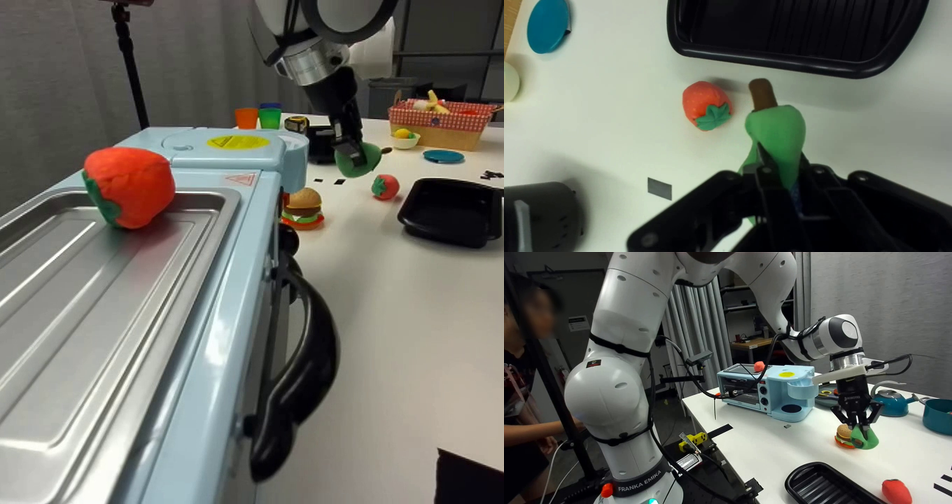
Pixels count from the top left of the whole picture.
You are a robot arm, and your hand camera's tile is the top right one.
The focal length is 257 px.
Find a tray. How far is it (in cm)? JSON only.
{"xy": [770, 61], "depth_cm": 24.6}
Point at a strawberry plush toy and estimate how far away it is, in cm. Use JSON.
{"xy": [699, 100], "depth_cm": 25.5}
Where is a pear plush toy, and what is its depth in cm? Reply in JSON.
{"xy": [779, 129], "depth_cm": 14.2}
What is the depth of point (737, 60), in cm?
26.1
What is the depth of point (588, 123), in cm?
36.7
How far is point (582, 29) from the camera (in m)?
0.385
